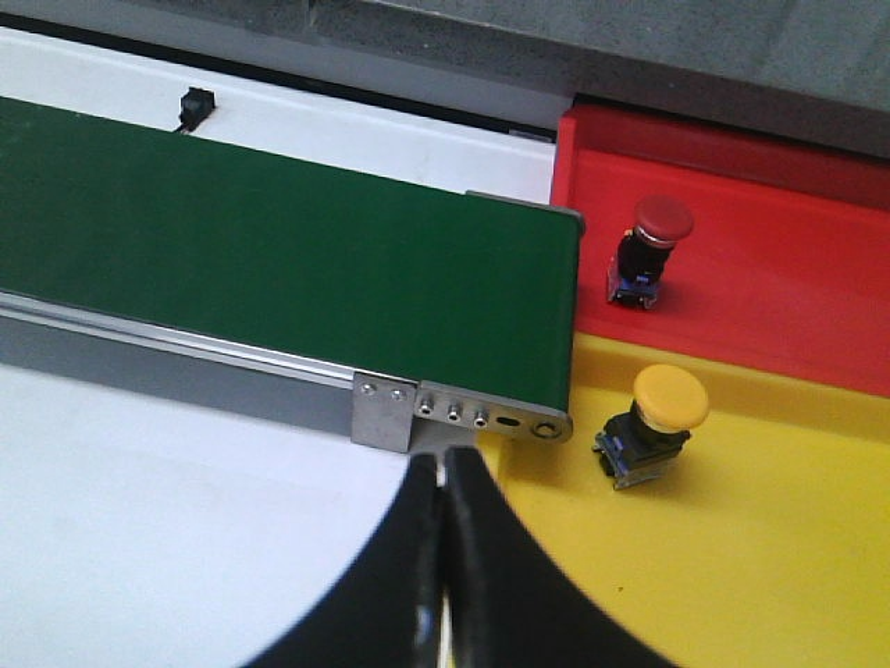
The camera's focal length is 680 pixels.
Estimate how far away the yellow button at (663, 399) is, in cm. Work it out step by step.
Physical span ≈ 3.6 cm
Edges: (639, 407), (703, 386)
Span in the image = √((703 - 639)² + (407 - 386)²) = 67 px
Distance = focal length × physical span / span in the image = 680 × 3.6 / 67 = 36.5 cm
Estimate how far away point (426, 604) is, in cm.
7.3
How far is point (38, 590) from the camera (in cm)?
32.7
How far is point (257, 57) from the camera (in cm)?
59.8
